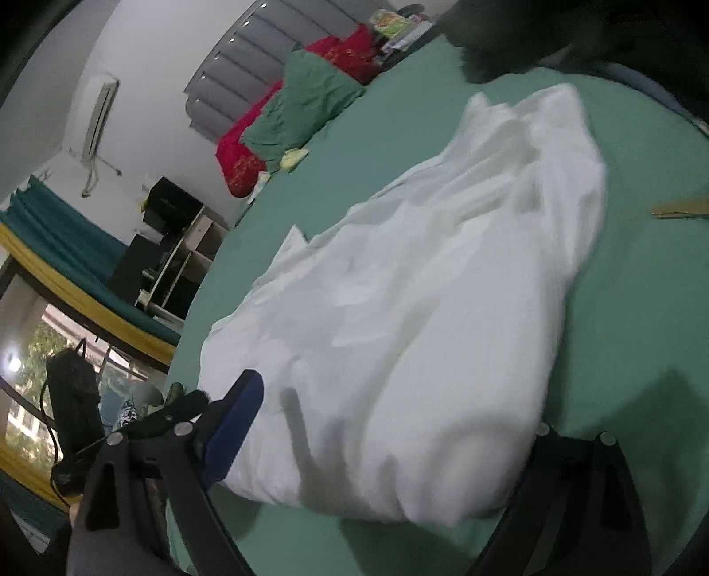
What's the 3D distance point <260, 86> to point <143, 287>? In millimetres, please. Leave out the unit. 1633
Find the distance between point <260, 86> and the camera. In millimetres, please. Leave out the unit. 1216
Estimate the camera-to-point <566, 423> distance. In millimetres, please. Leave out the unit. 67
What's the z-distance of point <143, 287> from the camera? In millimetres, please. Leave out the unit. 1568
